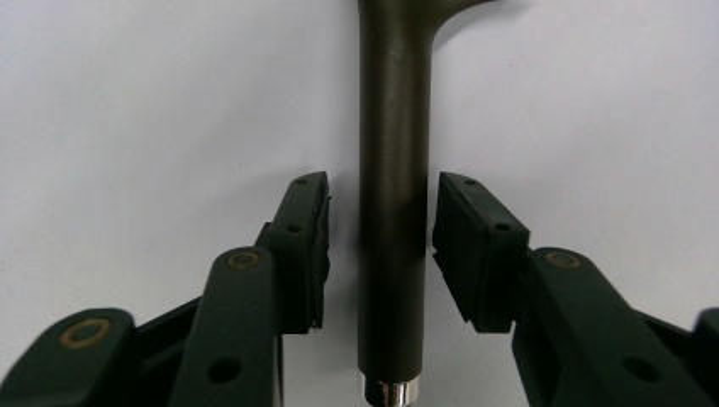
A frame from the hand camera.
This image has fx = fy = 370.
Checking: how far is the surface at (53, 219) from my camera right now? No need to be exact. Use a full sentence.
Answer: The z-distance from the camera to the surface at (53, 219) is 12 centimetres.
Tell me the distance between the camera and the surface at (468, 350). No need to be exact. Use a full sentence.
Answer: The surface at (468, 350) has a depth from the camera of 12 centimetres.
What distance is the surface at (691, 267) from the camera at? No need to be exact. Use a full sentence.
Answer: In this image, the depth of the surface at (691, 267) is roughly 12 centimetres.
